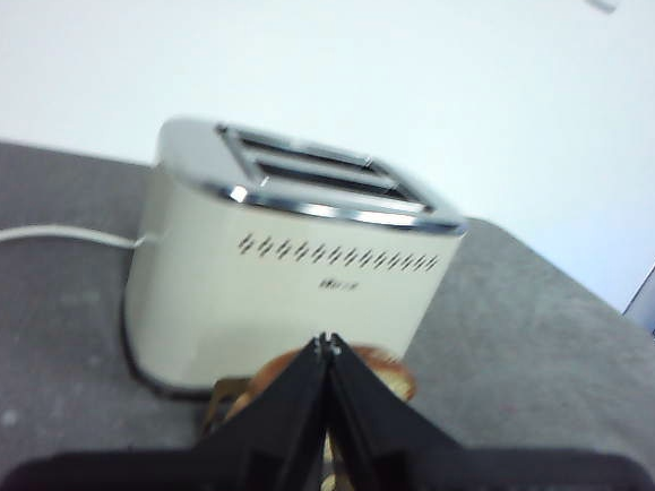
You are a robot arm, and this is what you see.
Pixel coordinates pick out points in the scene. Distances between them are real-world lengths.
How long would a straight line from point (506, 205) to point (39, 109) be? A rough figure will do.
~95 cm.
How long would a straight line from point (71, 111) to point (278, 227) be? A rough figure will do.
~53 cm.
How long would a straight line from point (332, 304) to point (618, 212) be? A rough figure will do.
~123 cm.
How far does the camera sit from point (71, 111)? A rough figure will do.
~72 cm.
How do point (41, 221) and point (332, 304) compare, which is closer to the camera?
Point (332, 304).
